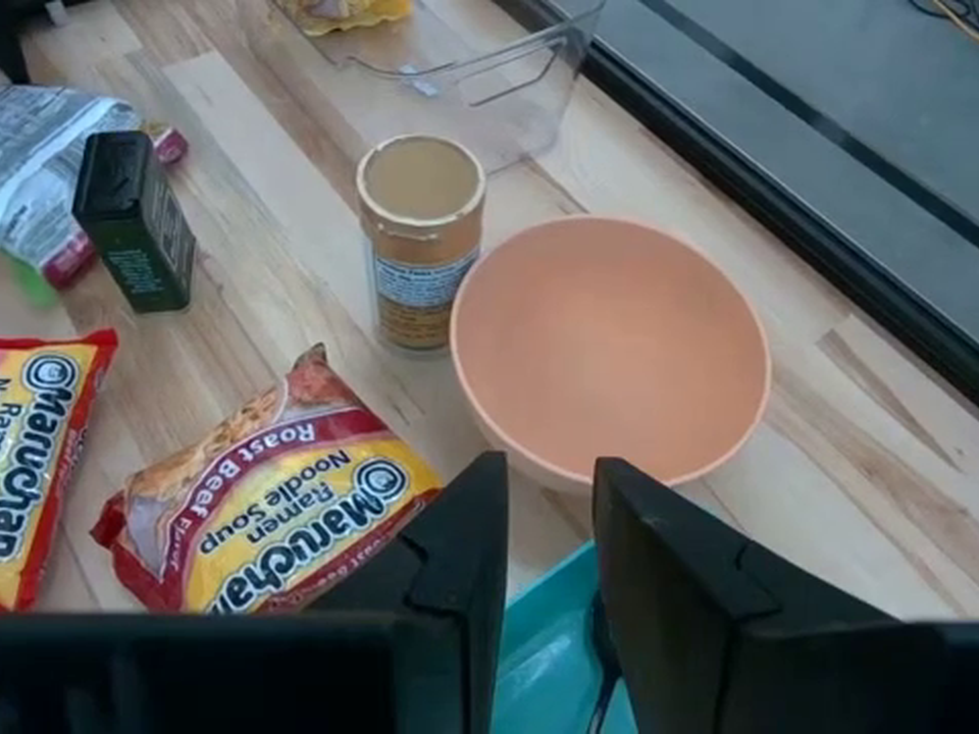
### Horizontal and vertical move so the jaws point at the small jar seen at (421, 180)? Use centimeters.
left 4.4cm and up 3.0cm

### Would you say the teal tray seen at (547, 675) is less than 50cm from the gripper's fingertips?
yes

### How far does the camera sit from the small jar? Use centimeters.
30.6cm

